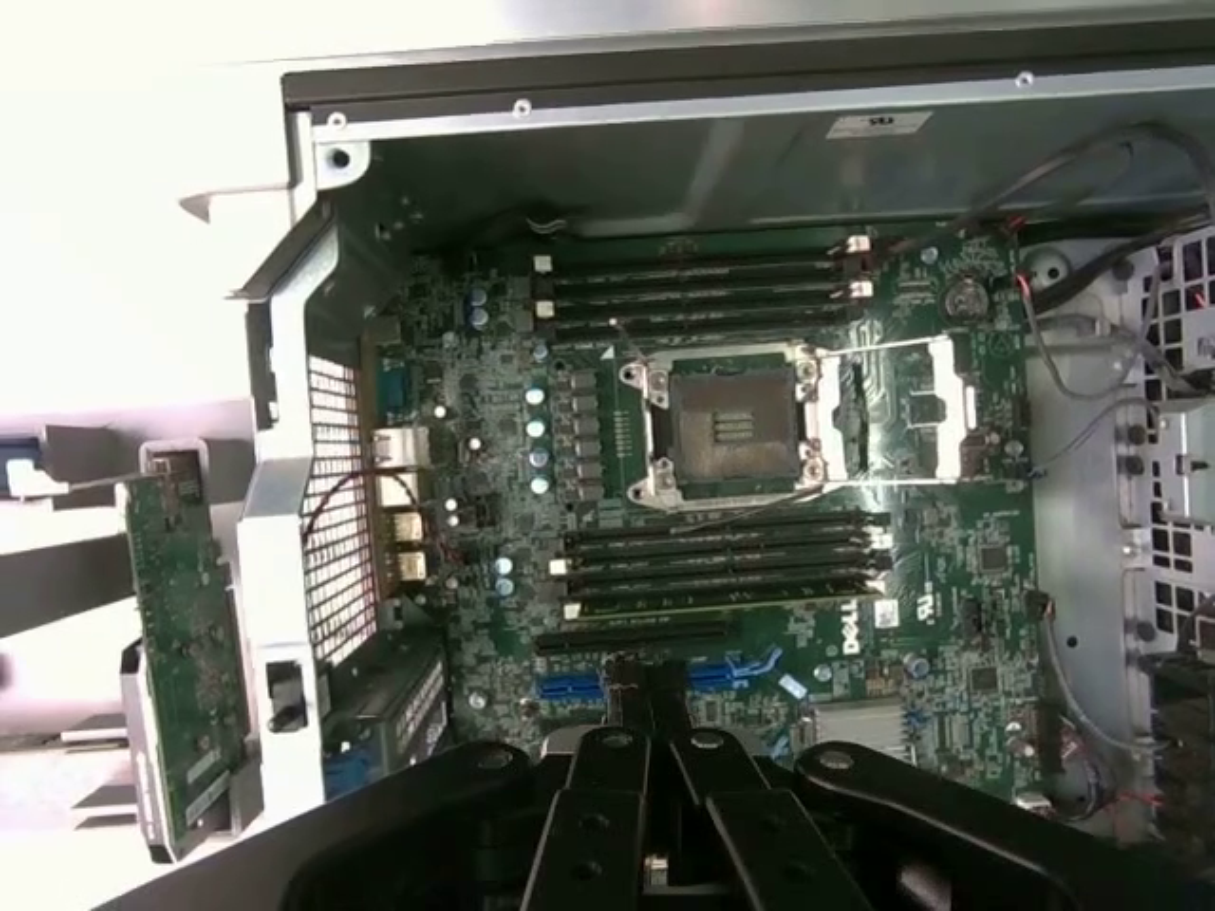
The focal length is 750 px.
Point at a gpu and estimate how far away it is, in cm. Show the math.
Location: (181, 648)
Edges: (167, 457), (212, 830)
Span in pixels = √((212 - 167)² + (830 - 457)²) = 376 px
Real span ≈ 16.2 cm
Distance = focal length · real span / span in pixels = 750 · 16.2 / 376 = 32.3 cm
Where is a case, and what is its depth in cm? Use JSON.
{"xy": [762, 143], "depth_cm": 25.1}
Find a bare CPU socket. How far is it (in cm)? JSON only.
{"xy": [733, 427], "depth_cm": 34.9}
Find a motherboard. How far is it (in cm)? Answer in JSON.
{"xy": [910, 627], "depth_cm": 35.5}
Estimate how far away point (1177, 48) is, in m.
0.205
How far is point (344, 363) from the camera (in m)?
0.298
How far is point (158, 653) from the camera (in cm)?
29.1
